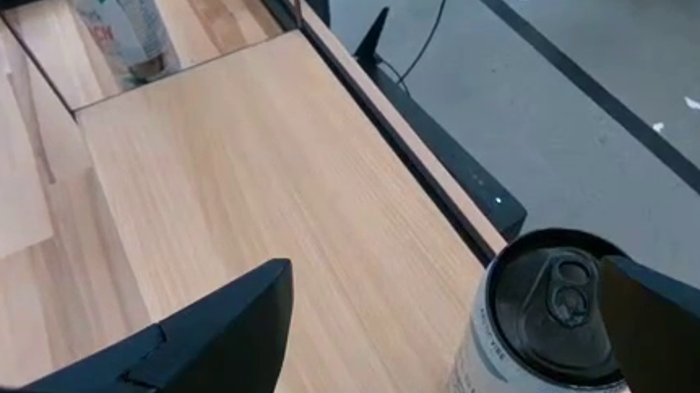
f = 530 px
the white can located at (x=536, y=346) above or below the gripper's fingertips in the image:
below
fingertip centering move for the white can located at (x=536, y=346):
30 mm right, then 45 mm down
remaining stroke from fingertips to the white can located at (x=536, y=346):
35 mm
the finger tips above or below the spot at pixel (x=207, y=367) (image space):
above
